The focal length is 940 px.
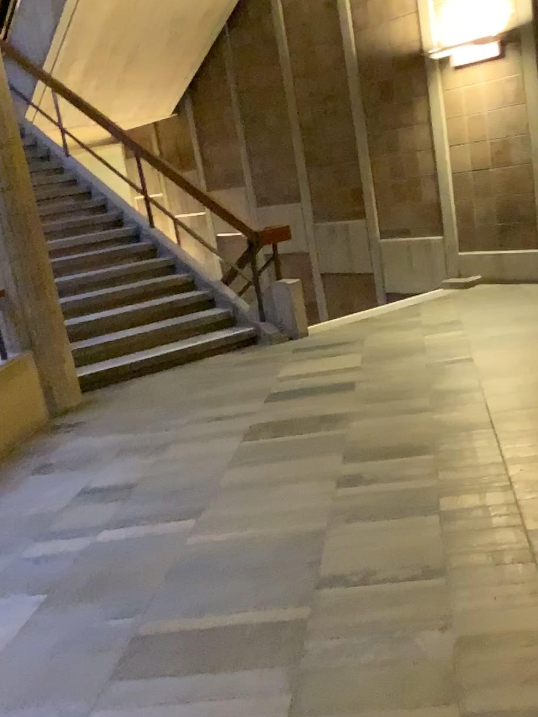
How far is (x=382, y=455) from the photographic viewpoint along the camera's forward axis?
14.7 ft

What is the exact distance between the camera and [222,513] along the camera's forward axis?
408 cm

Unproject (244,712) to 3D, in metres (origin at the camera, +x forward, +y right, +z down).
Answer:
(2.51, -0.07, 0.97)

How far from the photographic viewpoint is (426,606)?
2.93m

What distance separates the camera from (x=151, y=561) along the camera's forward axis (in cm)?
369

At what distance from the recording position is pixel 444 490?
3887 millimetres

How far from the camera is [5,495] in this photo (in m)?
4.94

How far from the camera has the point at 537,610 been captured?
9.09 feet

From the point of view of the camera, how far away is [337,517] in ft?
12.5

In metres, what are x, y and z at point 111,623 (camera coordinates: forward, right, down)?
(3.21, -0.54, 0.92)

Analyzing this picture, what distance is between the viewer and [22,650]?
10.3 feet
